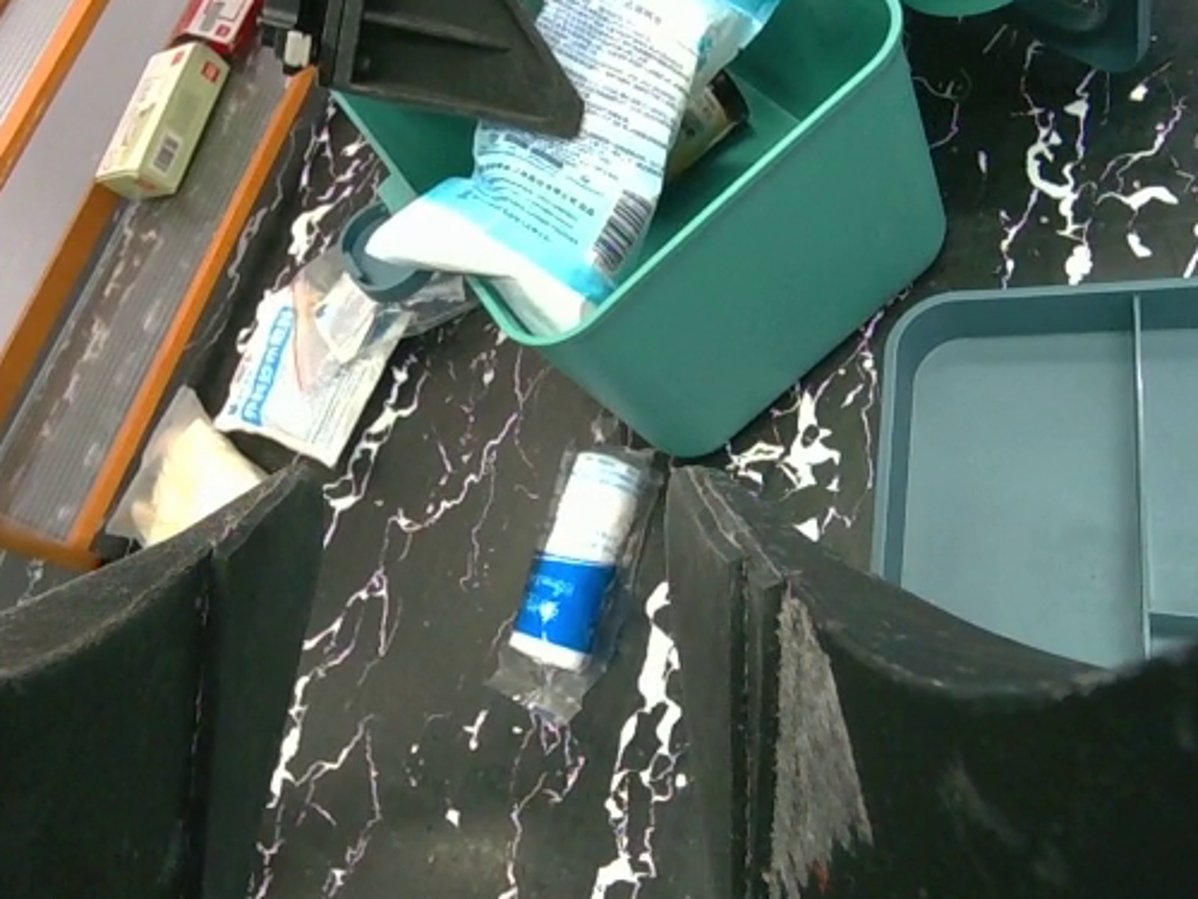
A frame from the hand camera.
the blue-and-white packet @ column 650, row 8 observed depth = 31.6 centimeters.
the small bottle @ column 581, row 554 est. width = 2.9 centimeters.
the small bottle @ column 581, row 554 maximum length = 8.6 centimeters.
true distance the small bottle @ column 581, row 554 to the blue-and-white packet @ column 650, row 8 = 20.0 centimeters.
